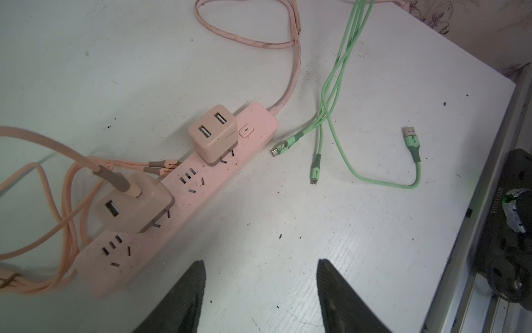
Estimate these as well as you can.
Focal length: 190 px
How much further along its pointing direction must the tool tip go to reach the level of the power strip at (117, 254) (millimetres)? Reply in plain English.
Along the gripper's pointing direction, the power strip at (117, 254) lies ahead of the fingertips by 51 millimetres.
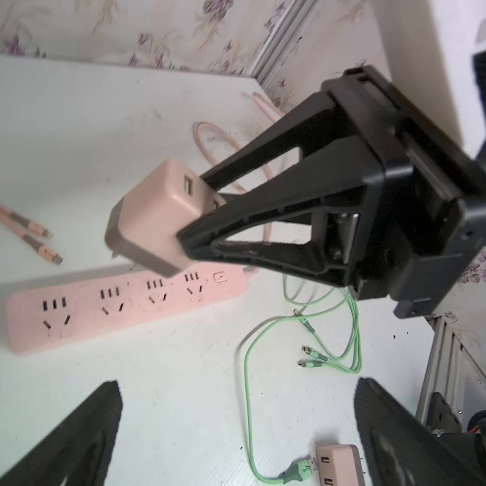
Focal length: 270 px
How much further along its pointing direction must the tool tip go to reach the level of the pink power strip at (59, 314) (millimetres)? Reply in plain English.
Along the gripper's pointing direction, the pink power strip at (59, 314) lies ahead of the fingertips by 113 millimetres.
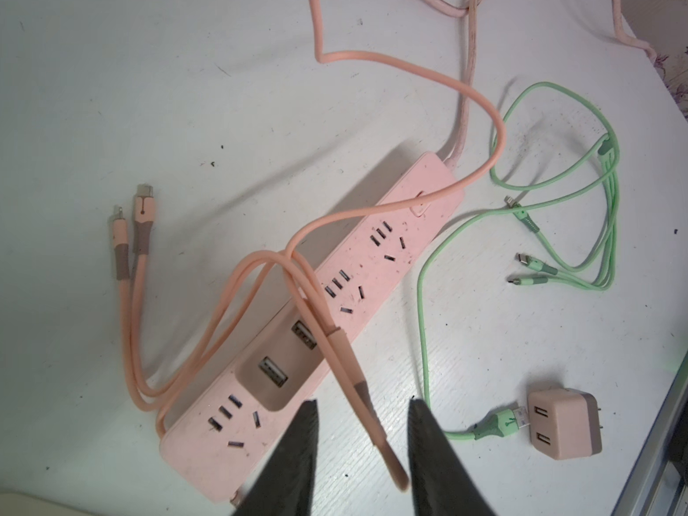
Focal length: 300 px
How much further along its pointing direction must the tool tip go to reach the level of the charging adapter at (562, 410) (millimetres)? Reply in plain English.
Along the gripper's pointing direction, the charging adapter at (562, 410) lies ahead of the fingertips by 84 millimetres.
